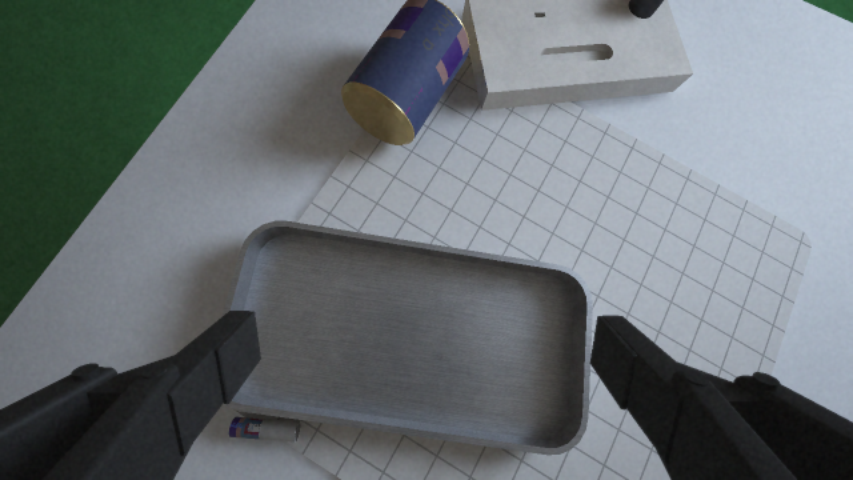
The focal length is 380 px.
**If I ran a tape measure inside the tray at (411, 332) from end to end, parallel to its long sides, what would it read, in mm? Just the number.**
281

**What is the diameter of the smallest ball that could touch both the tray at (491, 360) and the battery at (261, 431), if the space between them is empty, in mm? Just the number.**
7

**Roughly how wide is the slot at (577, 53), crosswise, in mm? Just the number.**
18

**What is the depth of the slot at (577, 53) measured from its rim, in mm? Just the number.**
9

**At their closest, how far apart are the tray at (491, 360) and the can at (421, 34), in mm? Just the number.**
89

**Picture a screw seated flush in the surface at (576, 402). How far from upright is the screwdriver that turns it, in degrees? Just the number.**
89

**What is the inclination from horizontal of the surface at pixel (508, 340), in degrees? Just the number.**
0

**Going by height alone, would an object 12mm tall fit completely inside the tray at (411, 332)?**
yes

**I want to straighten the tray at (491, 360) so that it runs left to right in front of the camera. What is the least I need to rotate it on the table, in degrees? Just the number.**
8

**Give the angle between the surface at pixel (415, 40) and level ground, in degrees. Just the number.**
5

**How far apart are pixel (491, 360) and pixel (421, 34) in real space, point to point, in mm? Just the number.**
279

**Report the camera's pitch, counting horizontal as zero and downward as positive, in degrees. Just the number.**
76

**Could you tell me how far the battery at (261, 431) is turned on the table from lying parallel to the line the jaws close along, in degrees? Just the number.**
4

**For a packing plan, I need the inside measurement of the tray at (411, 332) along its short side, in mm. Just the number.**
137

